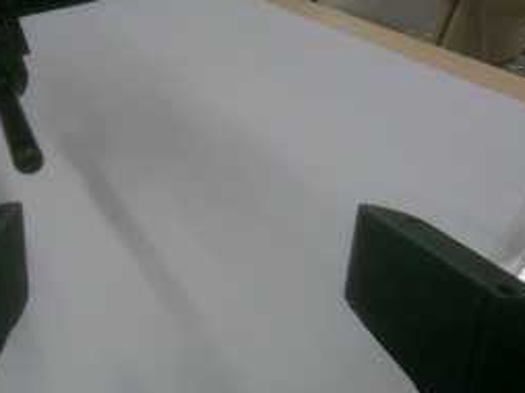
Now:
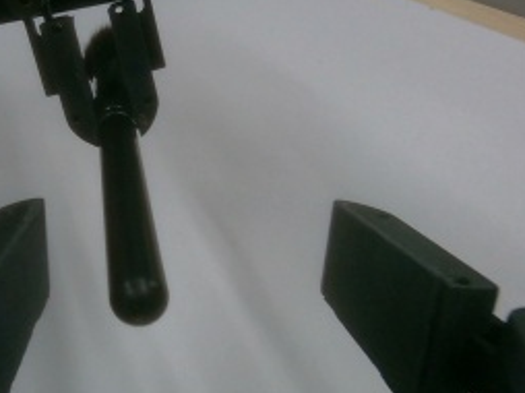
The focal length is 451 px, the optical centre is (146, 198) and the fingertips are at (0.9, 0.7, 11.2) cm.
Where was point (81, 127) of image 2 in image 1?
out of view
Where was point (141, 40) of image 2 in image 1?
[17, 37]
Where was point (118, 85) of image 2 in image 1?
[1, 68]
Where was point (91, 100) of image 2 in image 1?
out of view
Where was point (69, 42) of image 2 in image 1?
out of view
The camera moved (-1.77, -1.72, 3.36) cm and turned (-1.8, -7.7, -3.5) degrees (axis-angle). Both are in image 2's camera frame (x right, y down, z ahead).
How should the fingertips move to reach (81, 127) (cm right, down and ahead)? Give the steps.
Same point in image 1: out of view, so can't triangulate
Depth by eye: about 13.9 cm
Right of the camera = (x - centre x) * depth / focal length = (81 - 146) * 13.9 / 451 = -2.0 cm
Down from the camera = (y - centre y) * depth / focal length = (127 - 198) * 13.9 / 451 = -2.2 cm
Offset = (right, down, depth) - fingertips = (-2.0, -2.2, 13.9) - (0.9, 0.7, 11.2) = (-2.9, -2.9, 2.7) cm
Between the fingers? no
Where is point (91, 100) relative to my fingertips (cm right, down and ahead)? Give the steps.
Same point in image 1: out of view, so can't triangulate
Depth by eye: about 13.9 cm
Right of the camera = (x - centre x) * depth / focal length = (91 - 146) * 13.9 / 451 = -1.7 cm
Down from the camera = (y - centre y) * depth / focal length = (100 - 198) * 13.9 / 451 = -3.0 cm
Offset = (right, down, depth) - fingertips = (-1.7, -3.0, 13.9) - (0.9, 0.7, 11.2) = (-2.6, -3.7, 2.7) cm
Between the fingers? no
